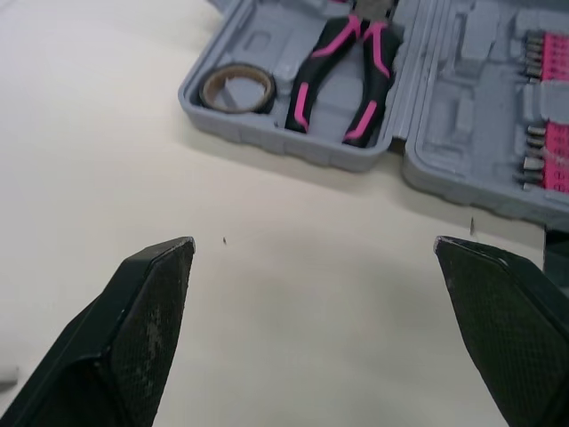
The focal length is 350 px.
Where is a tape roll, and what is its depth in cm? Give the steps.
Pixel: (212, 84)
Endpoints: (199, 88), (275, 88)
Apparent size = 275 - 199 = 76 px
Physical size ~ 4.4 cm
Depth = focal length * physical size / apparent size = 350 * 4.4 / 76 = 20.3 cm
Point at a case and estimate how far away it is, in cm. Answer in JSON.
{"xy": [463, 104], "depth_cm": 20.2}
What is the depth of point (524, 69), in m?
0.216
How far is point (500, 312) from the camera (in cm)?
7.2
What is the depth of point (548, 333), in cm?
5.9
